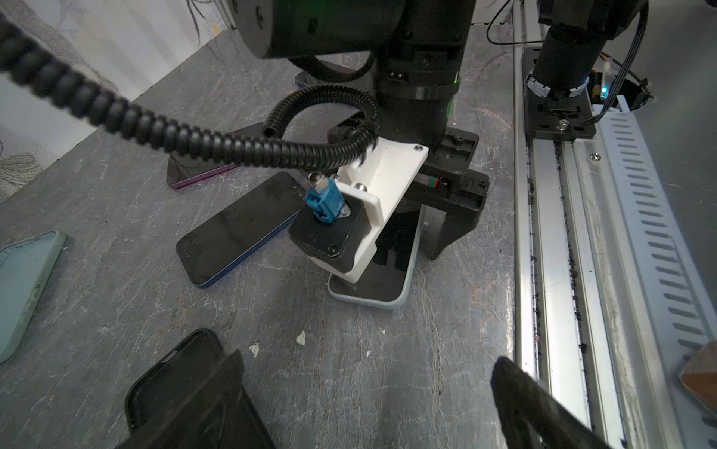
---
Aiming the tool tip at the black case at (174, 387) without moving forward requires 157 millimeters left and 119 millimeters down.
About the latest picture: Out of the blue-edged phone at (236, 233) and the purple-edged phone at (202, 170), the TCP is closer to the blue-edged phone.
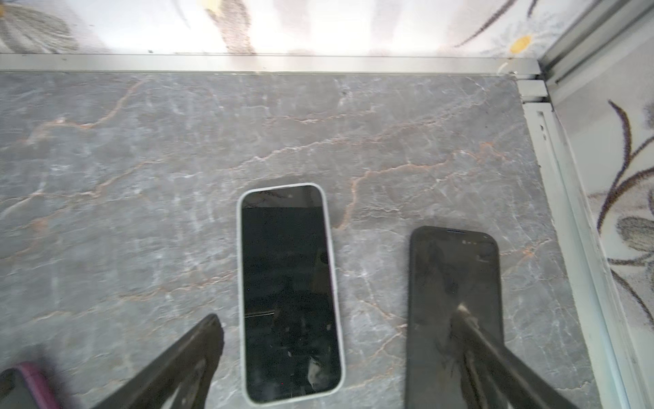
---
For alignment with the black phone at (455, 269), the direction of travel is right.
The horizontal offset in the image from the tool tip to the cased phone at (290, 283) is 34 millimeters left.
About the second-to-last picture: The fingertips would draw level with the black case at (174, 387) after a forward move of 67 millimeters.
